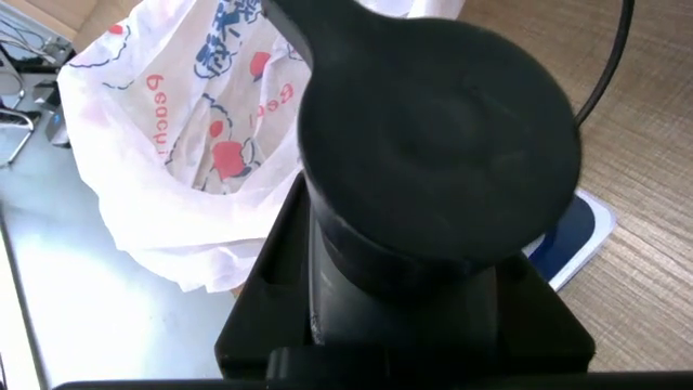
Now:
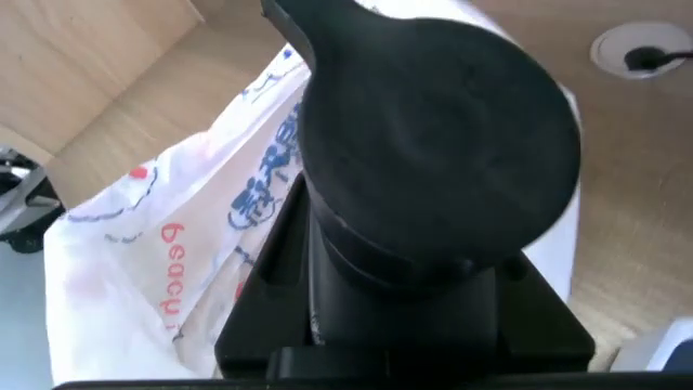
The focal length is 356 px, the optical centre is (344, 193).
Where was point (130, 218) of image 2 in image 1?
[118, 68]
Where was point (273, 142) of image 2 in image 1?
[221, 1]
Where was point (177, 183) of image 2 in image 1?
[148, 38]
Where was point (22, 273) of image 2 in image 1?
hidden
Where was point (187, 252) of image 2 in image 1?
[168, 98]
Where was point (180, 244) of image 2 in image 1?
[162, 91]
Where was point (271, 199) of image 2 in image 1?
[227, 53]
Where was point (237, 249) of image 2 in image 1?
[205, 95]
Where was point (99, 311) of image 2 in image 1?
[104, 133]
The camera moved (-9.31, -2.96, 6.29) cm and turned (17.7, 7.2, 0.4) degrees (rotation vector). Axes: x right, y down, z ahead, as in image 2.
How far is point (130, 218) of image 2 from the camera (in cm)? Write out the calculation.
In image 1: (118, 68)
Lens distortion: small
Corrected for the turn = (118, 68) rotated by (-17.7, -7.2, -0.4) degrees = (65, 179)
Parallax in x = 65 - 130 = -65 px
Pixels from centre = 65 - 344 = -279 px
Depth = (focal length * move right - pixels from centre * move ahead) / parallax = (356 * (-9.31) - (-279) * 6.29) / (-65) = (-3314.36 - (-1754.91)) / (-65) = -1559.45 / (-65) = 24.0 cm
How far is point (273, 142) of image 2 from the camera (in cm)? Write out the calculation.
In image 1: (221, 1)
Lens distortion: small
Corrected for the turn = (221, 1) rotated by (-17.7, -7.2, -0.4) degrees = (184, 121)
Parallax in x = 184 - 273 = -89 px
Pixels from centre = 184 - 344 = -160 px
Depth = (focal length * move right - pixels from centre * move ahead) / parallax = (356 * (-9.31) - (-160) * 6.29) / (-89) = (-3314.36 - (-1006.4)) / (-89) = -2307.96 / (-89) = 25.9 cm
